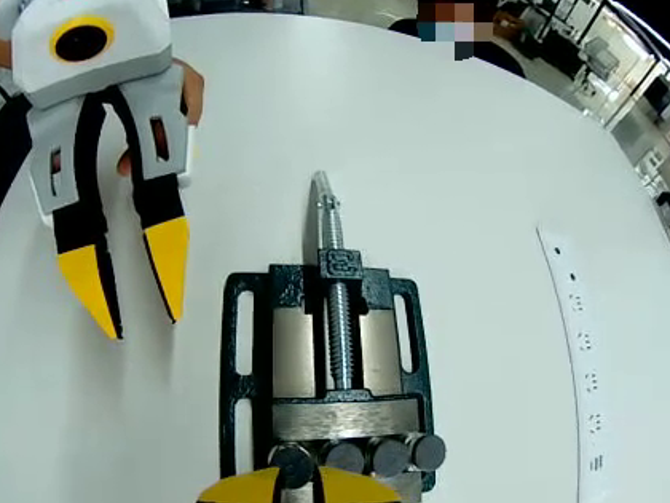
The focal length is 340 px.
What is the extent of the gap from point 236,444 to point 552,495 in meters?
0.271

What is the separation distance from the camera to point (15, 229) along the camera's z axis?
0.205 metres

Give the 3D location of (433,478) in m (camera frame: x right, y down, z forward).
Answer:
(0.070, 0.145, 0.180)

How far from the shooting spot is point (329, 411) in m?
0.155

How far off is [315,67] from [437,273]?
1.004 feet

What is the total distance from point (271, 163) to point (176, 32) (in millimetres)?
362

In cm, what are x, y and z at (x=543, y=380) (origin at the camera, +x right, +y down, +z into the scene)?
(18.8, 10.3, 24.1)

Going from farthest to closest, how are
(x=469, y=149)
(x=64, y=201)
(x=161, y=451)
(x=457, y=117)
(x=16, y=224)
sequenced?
(x=457, y=117) > (x=469, y=149) > (x=16, y=224) > (x=161, y=451) > (x=64, y=201)

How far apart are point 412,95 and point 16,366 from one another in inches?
19.94

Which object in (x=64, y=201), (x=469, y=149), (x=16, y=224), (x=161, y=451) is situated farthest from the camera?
(x=469, y=149)

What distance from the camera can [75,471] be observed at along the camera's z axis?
132 millimetres

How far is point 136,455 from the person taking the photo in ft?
0.495

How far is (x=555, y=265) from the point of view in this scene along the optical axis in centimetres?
31.2

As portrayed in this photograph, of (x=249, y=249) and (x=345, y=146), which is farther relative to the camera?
(x=345, y=146)

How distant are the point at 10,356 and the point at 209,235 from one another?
18.8cm

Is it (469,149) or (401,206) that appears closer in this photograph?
(401,206)

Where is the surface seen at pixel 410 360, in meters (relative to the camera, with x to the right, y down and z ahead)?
(0.054, 0.074, 0.222)

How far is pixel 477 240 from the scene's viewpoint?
0.297m

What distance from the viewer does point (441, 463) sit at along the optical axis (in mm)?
136

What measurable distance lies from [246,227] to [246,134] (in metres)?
0.109

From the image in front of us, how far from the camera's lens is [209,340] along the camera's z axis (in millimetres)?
200

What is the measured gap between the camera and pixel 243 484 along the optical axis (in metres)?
0.079

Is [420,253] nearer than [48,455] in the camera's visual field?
No
